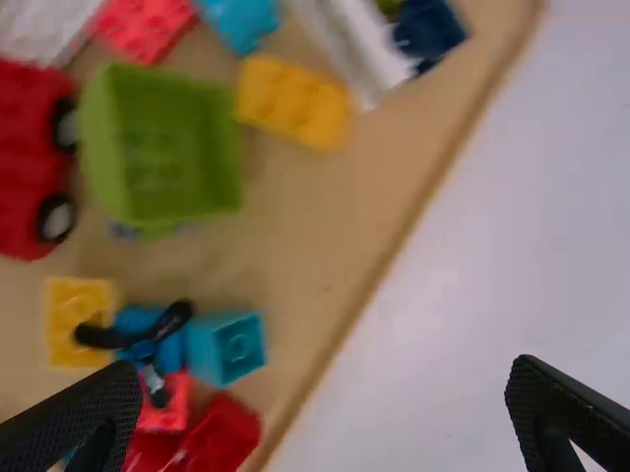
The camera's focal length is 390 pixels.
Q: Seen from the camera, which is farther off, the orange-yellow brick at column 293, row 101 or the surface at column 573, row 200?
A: the surface at column 573, row 200
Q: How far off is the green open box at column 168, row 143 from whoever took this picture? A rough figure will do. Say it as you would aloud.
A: seventeen centimetres
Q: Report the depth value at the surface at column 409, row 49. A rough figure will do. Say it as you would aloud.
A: eighteen centimetres
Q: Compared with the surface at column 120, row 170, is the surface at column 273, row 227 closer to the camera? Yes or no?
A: no
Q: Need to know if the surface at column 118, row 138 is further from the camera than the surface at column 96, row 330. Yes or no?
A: no
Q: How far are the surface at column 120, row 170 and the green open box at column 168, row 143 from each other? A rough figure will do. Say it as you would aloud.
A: three centimetres
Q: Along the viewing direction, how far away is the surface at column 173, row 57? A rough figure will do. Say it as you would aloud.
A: twenty centimetres
